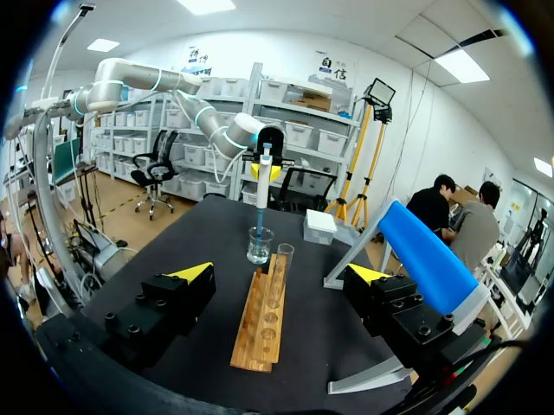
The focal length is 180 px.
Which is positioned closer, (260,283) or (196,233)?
(260,283)

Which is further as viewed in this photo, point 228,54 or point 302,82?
point 228,54

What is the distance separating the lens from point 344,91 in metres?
1.92

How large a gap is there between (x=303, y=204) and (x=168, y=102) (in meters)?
2.38

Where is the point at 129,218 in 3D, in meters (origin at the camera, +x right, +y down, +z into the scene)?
(-1.719, 0.178, 1.545)

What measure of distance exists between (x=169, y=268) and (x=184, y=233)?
15.9 centimetres

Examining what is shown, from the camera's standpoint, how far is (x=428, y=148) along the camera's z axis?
1.98 m

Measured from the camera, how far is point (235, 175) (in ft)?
6.45

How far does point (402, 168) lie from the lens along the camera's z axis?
7.068 feet

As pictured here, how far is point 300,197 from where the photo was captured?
5.689ft

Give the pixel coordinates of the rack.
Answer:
(259, 320)

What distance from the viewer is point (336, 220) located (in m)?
0.71

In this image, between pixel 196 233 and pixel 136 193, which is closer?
pixel 196 233

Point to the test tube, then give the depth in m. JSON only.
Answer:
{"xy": [284, 270], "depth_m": 0.228}

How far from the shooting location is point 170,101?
201.3 cm

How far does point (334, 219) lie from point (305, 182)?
2.682 ft

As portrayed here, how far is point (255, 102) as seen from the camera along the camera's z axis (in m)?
1.66

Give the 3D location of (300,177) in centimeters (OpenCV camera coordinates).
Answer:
(16.0, -19.9, 144.1)

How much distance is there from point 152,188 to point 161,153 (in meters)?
0.80
